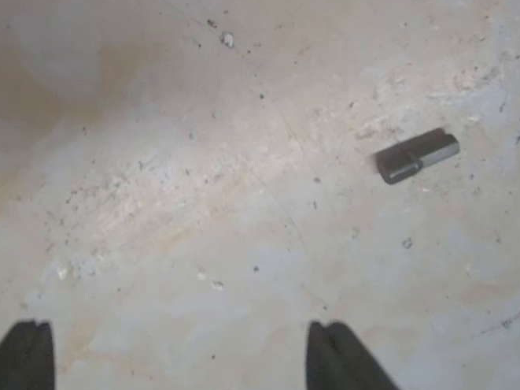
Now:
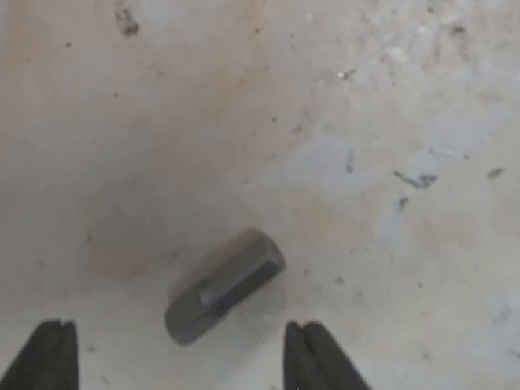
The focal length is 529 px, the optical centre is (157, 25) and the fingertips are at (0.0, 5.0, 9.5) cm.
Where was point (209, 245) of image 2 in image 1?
[414, 131]
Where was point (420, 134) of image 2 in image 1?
out of view
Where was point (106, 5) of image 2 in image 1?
out of view
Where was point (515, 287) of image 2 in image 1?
out of view
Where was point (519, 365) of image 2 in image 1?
out of view
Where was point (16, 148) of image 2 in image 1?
[338, 35]
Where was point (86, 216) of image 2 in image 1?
[355, 90]
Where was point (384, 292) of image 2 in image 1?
[491, 191]
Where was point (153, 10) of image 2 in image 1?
out of view
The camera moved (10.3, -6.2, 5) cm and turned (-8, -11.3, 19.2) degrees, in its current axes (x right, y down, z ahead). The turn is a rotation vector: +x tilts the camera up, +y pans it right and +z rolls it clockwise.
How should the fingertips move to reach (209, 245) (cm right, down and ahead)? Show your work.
Match in image 1: (414, 131)
Lens distortion: small
Without the rotation = (414, 131) rotated by (8, 11.3, -19.2) degrees = (566, -54)
Shift in x = 566 - 209 = 357 px
Pixels from centre = 566 - 157 = 409 px
Depth = (focal length * move right - pixels from centre * move ahead) / shift = (529 * 10.3 - 409 * 5) / 357 = (5448.7 - 2045) / 357 = 3403.7 / 357 = 9.5 cm
Right of the camera ~ 0.9 cm
Down from the camera ~ 3.7 cm
Offset = (right, down, depth) - fingertips = (0.9, 3.7, 9.5) - (0.0, 5.0, 9.5) = (0.9, -1.3, 0.0) cm
Would the fingertips close on that exact spot? maybe
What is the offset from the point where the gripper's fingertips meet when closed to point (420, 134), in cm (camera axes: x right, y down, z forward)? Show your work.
Match in image 1: out of view, so can't triangulate
Depth ~ 8.9 cm
Right of the camera = (x - centre x) * depth / focal length = (420 - 157) * 8.9 / 529 = 4.4 cm
Down from the camera = (y - centre y) * depth / focal length = (134 - 25) * 8.9 / 529 = 1.8 cm
Offset = (right, down, depth) - fingertips = (4.4, 1.8, 8.9) - (0.0, 5.0, 9.5) = (4.4, -3.2, -0.6) cm
Would the fingertips close on that exact spot? no
